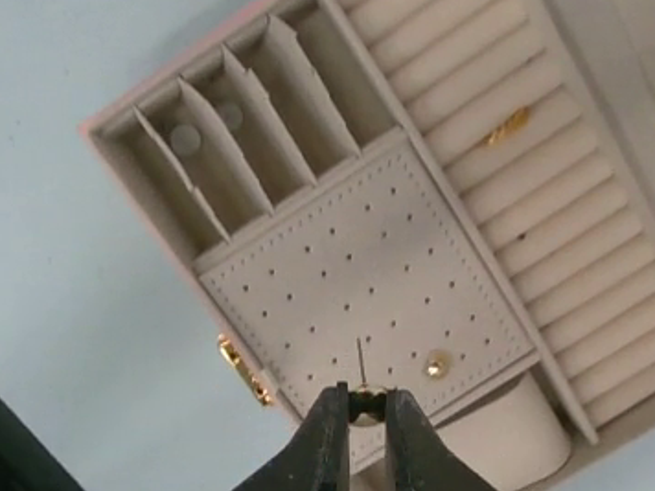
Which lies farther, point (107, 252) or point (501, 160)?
point (107, 252)

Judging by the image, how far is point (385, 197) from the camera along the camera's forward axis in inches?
11.06

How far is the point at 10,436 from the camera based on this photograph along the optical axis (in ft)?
1.278

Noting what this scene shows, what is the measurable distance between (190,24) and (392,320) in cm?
16.8

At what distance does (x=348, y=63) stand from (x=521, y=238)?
97 mm

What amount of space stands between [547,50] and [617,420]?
15.9 cm

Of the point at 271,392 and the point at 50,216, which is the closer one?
the point at 271,392

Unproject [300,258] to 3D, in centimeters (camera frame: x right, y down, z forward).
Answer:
(-1.0, 0.5, 28.3)

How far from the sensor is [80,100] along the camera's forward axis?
35.1cm

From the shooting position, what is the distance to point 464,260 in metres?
0.288

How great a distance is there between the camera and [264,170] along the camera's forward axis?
29.2 centimetres

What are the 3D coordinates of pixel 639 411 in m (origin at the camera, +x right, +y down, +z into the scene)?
(0.135, 0.071, 0.298)

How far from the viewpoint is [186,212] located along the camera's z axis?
29.0cm

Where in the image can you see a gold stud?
(435, 363)

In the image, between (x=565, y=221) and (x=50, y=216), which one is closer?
(x=565, y=221)

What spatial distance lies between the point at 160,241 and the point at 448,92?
12.3cm

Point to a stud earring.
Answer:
[363,407]

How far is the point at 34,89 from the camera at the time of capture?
13.81 inches

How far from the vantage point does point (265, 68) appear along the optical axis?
285 millimetres
